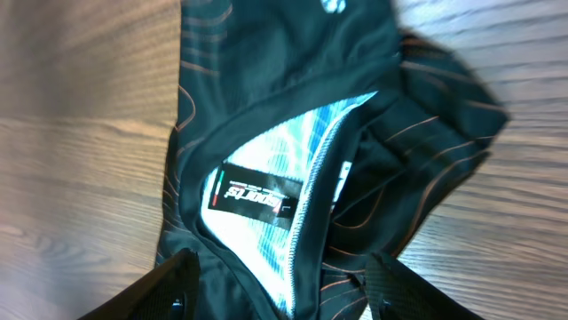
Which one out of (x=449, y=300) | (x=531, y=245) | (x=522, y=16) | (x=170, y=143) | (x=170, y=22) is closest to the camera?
(x=449, y=300)

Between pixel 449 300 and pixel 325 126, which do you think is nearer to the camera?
pixel 449 300

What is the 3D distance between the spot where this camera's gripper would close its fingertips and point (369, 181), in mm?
93

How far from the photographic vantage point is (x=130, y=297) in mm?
61

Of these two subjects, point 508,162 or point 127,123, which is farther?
point 127,123

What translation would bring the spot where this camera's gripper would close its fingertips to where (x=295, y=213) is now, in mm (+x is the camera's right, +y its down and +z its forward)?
(9, -1, 84)

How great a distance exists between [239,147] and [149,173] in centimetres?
12.4

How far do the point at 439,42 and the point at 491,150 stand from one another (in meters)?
0.063

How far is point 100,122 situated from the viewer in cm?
27.5

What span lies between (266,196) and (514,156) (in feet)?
0.450

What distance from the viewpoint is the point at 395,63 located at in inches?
6.05

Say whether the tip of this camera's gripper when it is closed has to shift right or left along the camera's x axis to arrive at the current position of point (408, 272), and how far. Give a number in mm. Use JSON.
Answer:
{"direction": "right", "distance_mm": 33}

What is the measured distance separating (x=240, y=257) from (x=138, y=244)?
6.39 inches

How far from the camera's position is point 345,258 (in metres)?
0.180

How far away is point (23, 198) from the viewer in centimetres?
38.0

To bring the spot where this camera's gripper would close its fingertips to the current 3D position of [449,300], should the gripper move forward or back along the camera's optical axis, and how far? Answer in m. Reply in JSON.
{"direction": "back", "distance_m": 0.035}

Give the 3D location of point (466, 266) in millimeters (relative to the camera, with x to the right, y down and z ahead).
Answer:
(112, 65, 172)

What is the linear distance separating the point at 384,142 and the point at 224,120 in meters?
0.102

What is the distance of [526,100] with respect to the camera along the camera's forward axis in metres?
0.139

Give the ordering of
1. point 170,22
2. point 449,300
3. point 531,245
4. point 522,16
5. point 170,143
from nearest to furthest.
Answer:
1. point 449,300
2. point 522,16
3. point 531,245
4. point 170,22
5. point 170,143

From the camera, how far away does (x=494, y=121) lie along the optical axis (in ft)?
0.480

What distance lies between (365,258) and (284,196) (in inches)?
2.45

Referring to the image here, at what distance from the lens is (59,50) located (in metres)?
0.272

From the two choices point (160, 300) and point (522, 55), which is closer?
point (160, 300)

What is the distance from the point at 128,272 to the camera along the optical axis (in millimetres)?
325

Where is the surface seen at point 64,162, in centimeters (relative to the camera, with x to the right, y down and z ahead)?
(-24.2, 0.4, 31.8)

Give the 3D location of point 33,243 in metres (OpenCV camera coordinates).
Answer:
(-0.351, 0.119, 0.403)
